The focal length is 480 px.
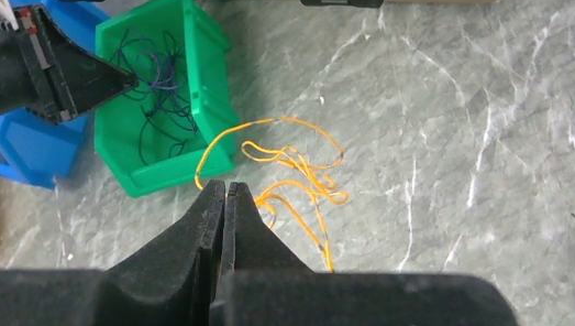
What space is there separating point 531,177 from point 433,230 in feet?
0.26

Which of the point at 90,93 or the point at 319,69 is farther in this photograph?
the point at 319,69

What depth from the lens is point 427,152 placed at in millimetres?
400

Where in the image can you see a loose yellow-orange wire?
(286, 162)

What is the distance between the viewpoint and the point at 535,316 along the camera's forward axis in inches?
13.62

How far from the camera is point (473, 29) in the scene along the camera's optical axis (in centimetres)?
40.9

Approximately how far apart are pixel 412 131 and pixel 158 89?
11.01 inches

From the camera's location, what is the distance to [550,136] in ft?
1.21

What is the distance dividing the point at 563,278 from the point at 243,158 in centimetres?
27.2

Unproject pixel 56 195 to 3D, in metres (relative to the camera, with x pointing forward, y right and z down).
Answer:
(0.555, -0.279, 0.039)

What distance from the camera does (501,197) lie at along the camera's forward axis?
0.37 metres

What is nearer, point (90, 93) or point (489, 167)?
point (489, 167)

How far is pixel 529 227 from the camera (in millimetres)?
360

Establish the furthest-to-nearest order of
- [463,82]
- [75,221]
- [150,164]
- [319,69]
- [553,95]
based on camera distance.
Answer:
[75,221], [150,164], [319,69], [463,82], [553,95]

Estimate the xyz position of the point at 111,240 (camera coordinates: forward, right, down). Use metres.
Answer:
(0.506, -0.191, 0.083)

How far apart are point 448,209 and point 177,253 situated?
0.33 metres

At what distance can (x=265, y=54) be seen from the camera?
19.14 inches

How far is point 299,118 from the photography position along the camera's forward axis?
1.485 feet
